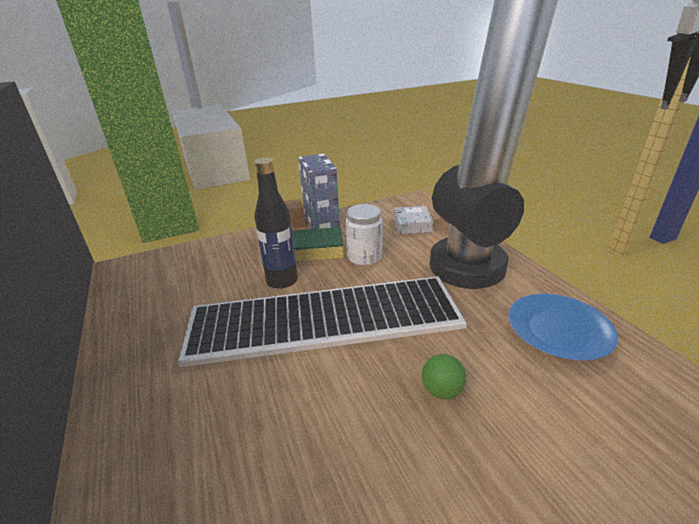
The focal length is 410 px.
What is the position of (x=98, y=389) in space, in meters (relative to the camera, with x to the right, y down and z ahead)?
(-0.348, 0.177, 0.573)

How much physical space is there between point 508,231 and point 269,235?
1.324ft

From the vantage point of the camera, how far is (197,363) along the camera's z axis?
601 mm

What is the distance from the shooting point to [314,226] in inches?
35.28

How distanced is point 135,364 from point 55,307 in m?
0.138

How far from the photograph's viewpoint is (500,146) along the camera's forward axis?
626 millimetres

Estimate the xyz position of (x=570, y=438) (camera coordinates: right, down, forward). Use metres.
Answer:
(0.259, 0.207, 0.484)

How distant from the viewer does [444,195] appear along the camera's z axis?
713mm

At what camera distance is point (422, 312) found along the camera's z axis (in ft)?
2.165

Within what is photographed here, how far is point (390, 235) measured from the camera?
35.79 inches

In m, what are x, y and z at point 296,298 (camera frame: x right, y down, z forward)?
(-0.090, 0.062, 0.703)

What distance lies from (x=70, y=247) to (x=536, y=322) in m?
0.803

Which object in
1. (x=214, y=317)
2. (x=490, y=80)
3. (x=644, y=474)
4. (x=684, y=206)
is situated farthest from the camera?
(x=684, y=206)

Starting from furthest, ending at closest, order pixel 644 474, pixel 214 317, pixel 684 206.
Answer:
pixel 684 206 > pixel 214 317 > pixel 644 474

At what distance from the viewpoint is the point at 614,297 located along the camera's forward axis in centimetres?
164.7

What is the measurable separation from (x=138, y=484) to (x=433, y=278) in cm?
52.3

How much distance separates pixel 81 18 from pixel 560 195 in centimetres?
253.6

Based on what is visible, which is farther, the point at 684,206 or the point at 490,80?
the point at 684,206

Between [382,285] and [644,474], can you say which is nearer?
[644,474]

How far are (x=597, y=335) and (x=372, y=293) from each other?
0.346 m

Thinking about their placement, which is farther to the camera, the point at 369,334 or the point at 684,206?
the point at 684,206

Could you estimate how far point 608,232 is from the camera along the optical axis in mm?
2078

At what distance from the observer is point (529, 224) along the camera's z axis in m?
2.178
